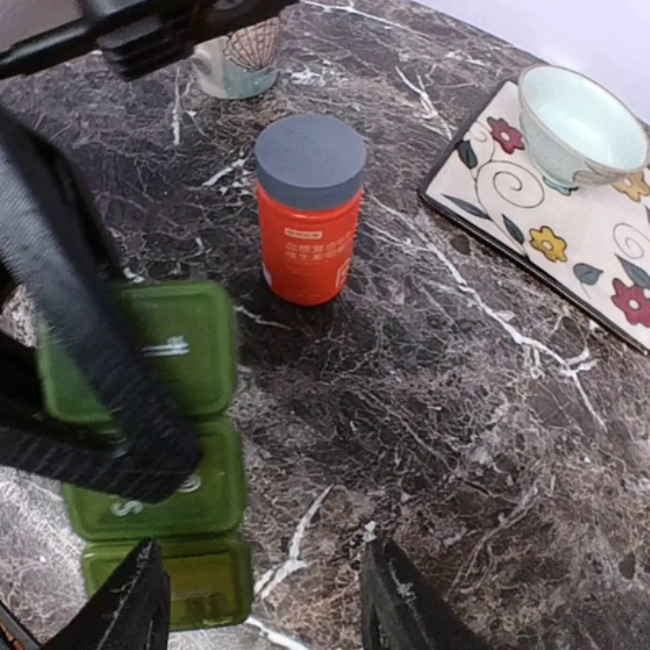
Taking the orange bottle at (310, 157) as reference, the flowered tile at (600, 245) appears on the right side in the photo.
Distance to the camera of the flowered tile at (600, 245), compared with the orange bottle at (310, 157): farther.
